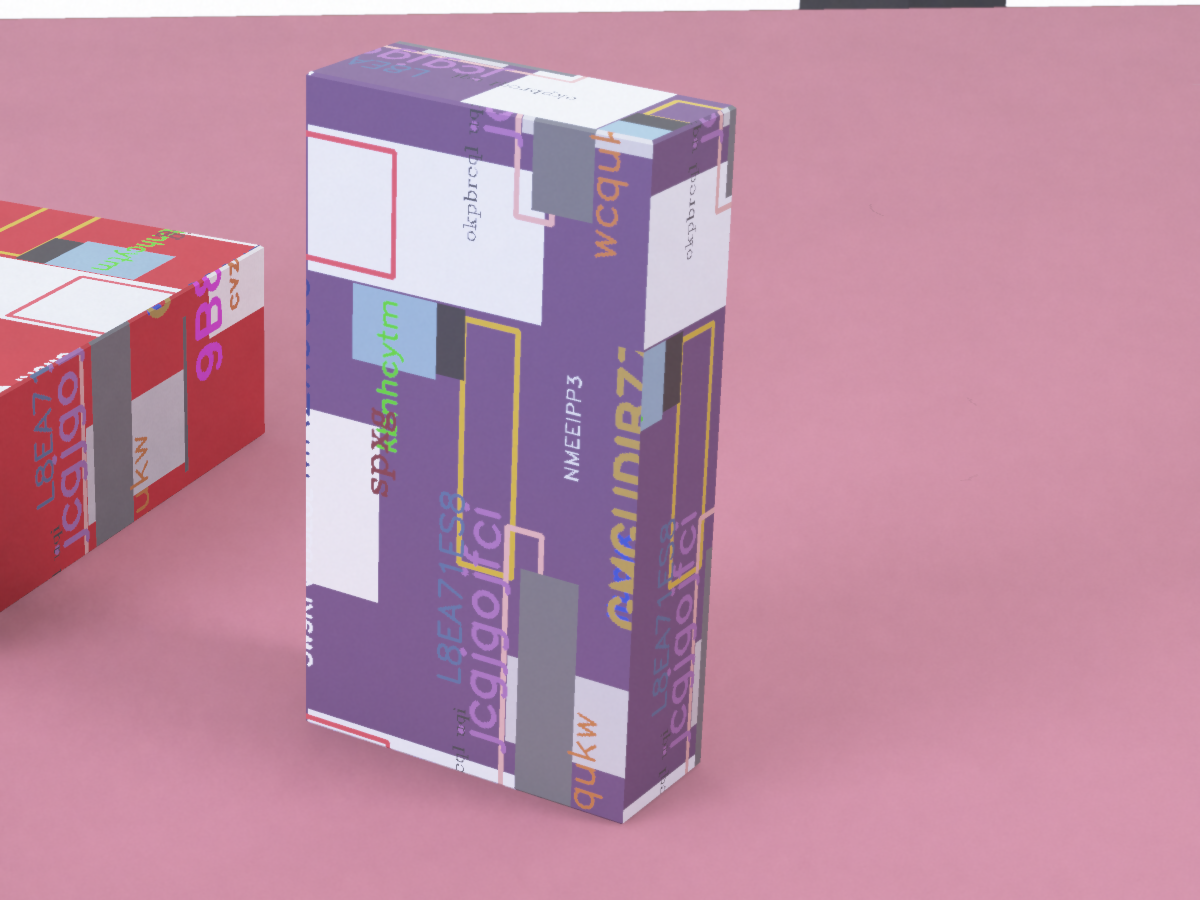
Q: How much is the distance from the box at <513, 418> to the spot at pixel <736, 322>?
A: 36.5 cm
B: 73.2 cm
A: A
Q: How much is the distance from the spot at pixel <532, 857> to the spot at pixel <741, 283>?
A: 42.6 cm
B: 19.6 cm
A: A
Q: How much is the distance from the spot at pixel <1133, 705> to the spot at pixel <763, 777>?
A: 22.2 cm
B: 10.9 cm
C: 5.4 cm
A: B
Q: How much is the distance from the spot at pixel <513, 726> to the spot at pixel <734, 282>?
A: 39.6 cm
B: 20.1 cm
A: A
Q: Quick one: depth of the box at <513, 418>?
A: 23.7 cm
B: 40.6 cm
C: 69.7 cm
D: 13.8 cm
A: C
